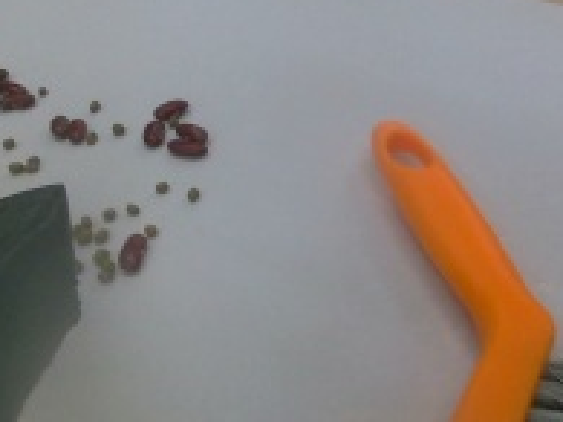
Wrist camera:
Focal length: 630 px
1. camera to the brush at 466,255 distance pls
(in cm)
19.6cm.
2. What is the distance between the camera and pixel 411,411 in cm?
17.2cm.
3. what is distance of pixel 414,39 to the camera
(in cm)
32.7cm.
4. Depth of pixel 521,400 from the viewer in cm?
15.8cm.
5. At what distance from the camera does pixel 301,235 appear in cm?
22.3cm.
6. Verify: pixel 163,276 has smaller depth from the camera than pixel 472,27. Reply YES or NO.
YES.
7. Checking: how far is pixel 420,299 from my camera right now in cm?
20.0cm.
